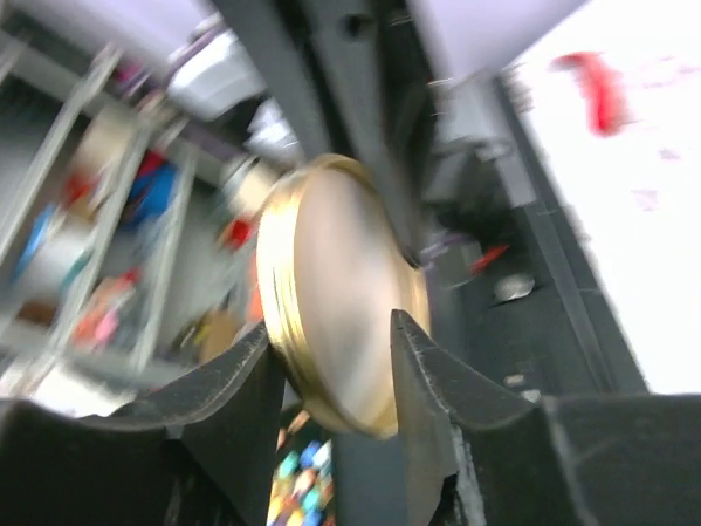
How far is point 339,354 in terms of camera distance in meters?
0.138

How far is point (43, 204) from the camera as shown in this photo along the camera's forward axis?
1.695 metres

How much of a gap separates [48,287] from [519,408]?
183.0 cm

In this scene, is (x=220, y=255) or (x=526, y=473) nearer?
(x=526, y=473)

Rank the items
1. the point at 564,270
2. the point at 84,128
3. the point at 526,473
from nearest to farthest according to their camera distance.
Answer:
the point at 526,473, the point at 564,270, the point at 84,128

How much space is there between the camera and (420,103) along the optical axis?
19.7 cm

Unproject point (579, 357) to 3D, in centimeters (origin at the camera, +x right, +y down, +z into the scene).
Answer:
(21.5, 8.9, 42.5)

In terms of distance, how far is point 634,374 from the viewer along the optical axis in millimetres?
384

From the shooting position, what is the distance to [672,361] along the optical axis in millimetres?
367

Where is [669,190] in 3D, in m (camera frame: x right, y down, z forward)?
(0.299, -0.068, 0.420)

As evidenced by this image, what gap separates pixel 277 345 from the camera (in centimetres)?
12.1

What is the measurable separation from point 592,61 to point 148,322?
1590 mm

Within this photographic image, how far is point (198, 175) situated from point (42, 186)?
78.6cm

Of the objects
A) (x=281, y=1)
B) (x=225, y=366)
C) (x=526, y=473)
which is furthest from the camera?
(x=281, y=1)

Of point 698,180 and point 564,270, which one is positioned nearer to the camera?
point 698,180

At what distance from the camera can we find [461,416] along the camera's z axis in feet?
0.220

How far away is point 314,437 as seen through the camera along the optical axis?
58.4 cm

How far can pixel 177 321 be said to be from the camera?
195.5 centimetres

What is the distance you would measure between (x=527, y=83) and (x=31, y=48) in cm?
198.6

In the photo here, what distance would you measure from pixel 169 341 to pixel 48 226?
0.604m

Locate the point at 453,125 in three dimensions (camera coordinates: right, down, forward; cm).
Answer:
(15.7, -20.8, 69.4)

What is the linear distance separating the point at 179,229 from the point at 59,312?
2.102 ft

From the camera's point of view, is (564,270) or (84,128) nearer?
(564,270)
